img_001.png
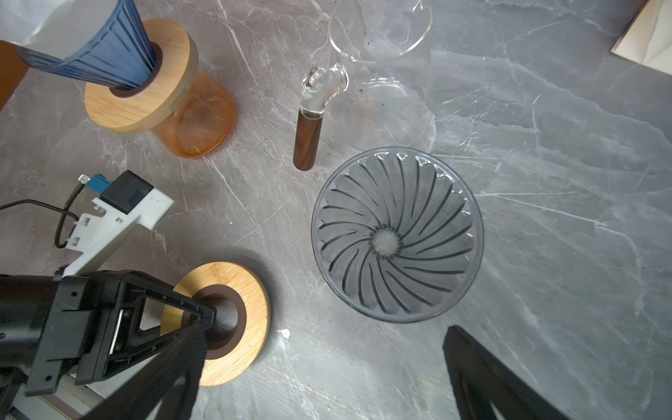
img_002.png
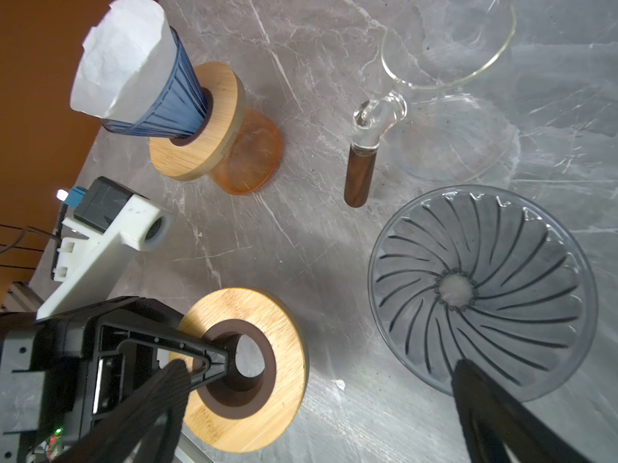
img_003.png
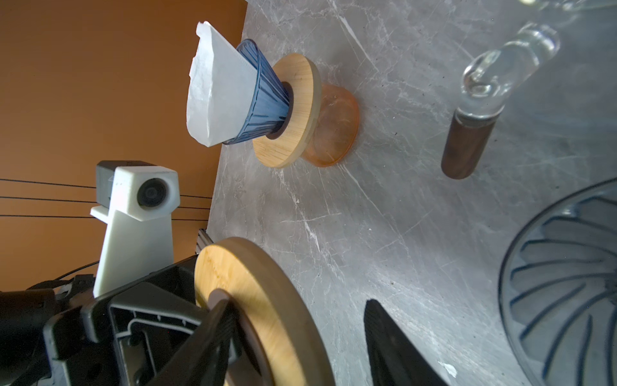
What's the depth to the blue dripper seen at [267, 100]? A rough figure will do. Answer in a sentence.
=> Looking through the camera, the blue dripper seen at [267, 100] is about 8 inches away.
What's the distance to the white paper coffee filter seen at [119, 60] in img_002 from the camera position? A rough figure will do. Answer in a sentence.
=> The distance between the lens and the white paper coffee filter seen at [119, 60] in img_002 is 7 inches.
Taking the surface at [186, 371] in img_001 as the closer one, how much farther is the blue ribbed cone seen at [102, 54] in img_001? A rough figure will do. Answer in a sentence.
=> The distance from the camera to the blue ribbed cone seen at [102, 54] in img_001 exceeds that to the surface at [186, 371] in img_001 by 4 inches.
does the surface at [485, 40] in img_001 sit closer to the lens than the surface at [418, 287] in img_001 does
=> no
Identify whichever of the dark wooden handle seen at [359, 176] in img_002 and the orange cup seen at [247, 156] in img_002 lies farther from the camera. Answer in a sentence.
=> Comparing how far the dark wooden handle seen at [359, 176] in img_002 and the orange cup seen at [247, 156] in img_002 are from the camera, the farther is the orange cup.
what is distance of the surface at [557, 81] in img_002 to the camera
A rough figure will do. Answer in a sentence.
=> The surface at [557, 81] in img_002 lies at roughly 8 inches from the camera.
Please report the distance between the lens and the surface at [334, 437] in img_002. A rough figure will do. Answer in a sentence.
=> The estimated depth of the surface at [334, 437] in img_002 from the camera is 9 inches.
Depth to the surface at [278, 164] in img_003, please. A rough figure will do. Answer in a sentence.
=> The camera is separated from the surface at [278, 164] in img_003 by 9 inches.
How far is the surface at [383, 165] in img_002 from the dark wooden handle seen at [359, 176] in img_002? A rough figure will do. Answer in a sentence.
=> In the real scene, the surface at [383, 165] in img_002 and the dark wooden handle seen at [359, 176] in img_002 are separated by 3 inches, point to point.
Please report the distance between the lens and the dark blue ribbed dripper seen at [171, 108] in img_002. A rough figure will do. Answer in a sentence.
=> The dark blue ribbed dripper seen at [171, 108] in img_002 has a depth from the camera of 8 inches.
